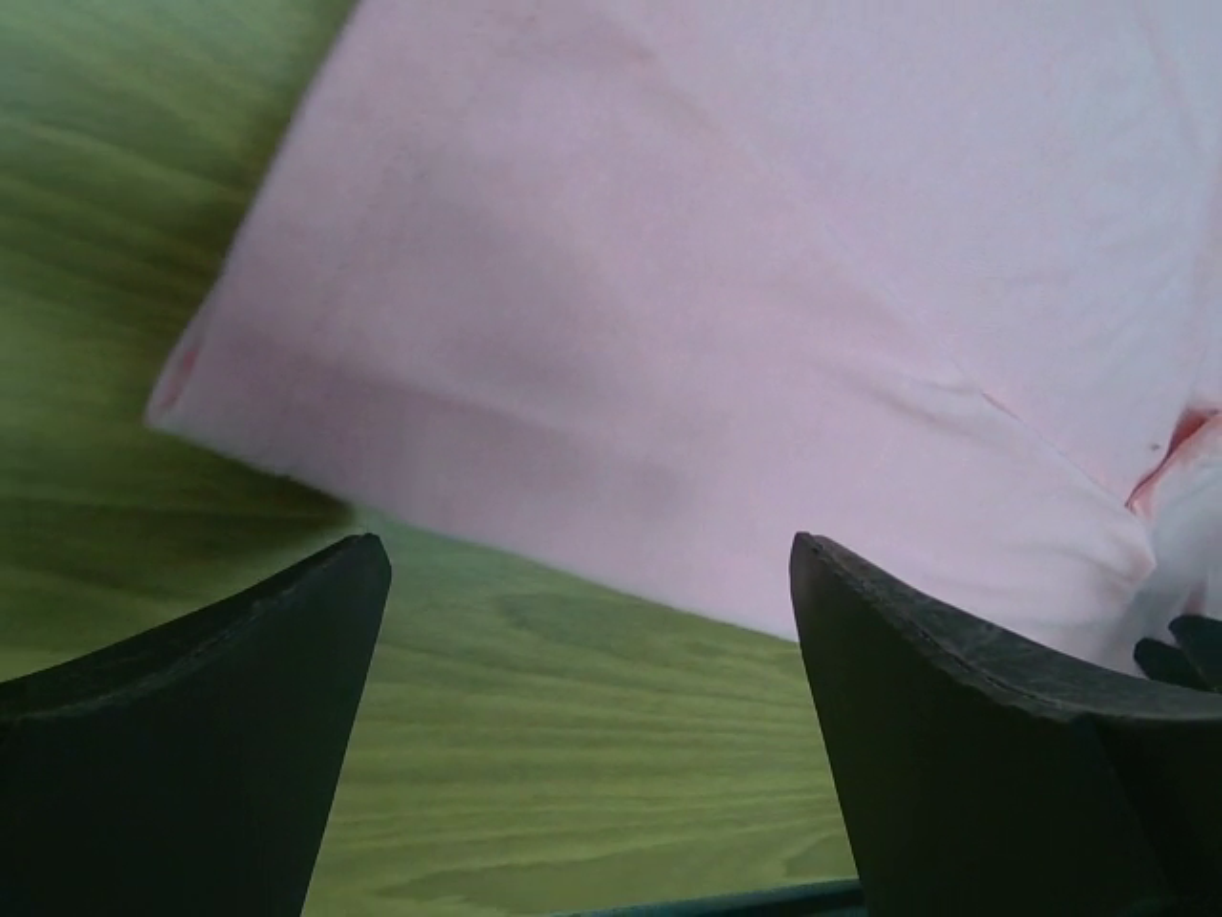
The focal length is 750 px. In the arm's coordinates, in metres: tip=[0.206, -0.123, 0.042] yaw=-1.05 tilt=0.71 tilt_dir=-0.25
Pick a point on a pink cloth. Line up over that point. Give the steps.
Pink cloth: pixel (617, 291)
Spot straight below the gripper: (516, 489)
Gap right in the image ≈ 0.027 m
Gap up in the image ≈ 0.045 m
Image right, in the arm's axes = (cos(yaw), sin(yaw)) = (cos(-1.05), sin(-1.05)) = (0.498, -0.867)
Image up, in the arm's axes = (-sin(yaw), cos(yaw)) = (0.867, 0.498)
Move = gap right × image right + gap up × image up = 0.027 × (0.498, -0.867) + 0.045 × (0.867, 0.498) = (0.052, -0.001) m
New position = tip + move = (0.206, -0.123) + (0.052, -0.001) = (0.258, -0.124) m
Length of the move = √(0.052² + (-0.001)²) = 0.052 m
Lined up already (within 0.02 m)? 0.052 ≥ 0.02, so no
